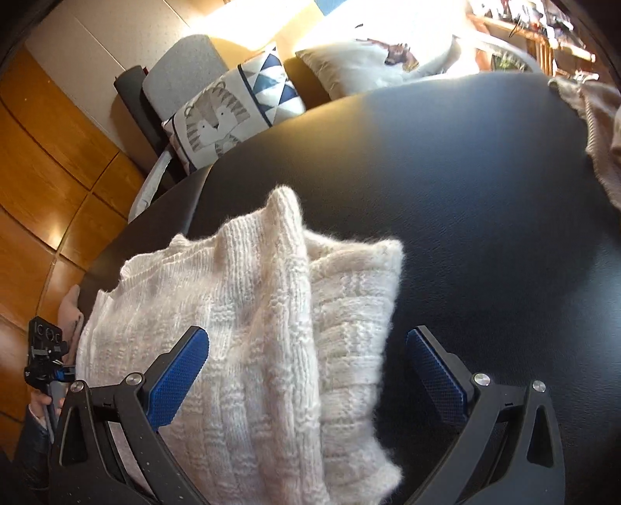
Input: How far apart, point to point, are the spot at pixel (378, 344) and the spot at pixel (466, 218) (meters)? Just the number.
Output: 0.112
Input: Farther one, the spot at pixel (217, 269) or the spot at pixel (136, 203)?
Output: spot at pixel (136, 203)
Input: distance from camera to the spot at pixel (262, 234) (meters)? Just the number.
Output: 0.165
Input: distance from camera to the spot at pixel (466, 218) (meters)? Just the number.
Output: 0.138
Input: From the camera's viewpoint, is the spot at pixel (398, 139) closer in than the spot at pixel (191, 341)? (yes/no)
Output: no
